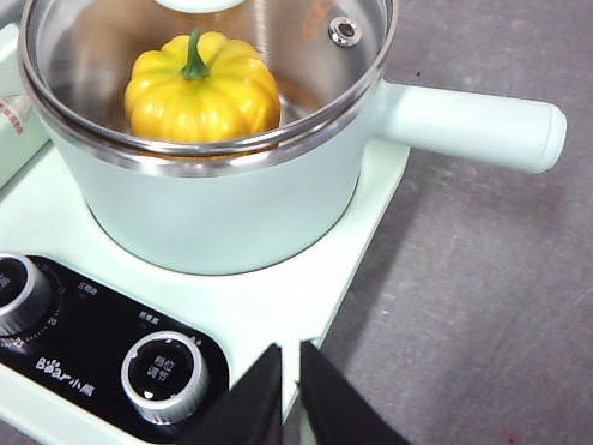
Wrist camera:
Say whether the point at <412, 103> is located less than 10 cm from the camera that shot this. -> No
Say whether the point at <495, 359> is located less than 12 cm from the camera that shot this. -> No
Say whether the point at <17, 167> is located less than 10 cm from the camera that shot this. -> No
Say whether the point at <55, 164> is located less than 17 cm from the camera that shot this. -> No
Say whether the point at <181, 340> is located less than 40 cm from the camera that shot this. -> Yes
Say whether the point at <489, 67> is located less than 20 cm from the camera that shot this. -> No
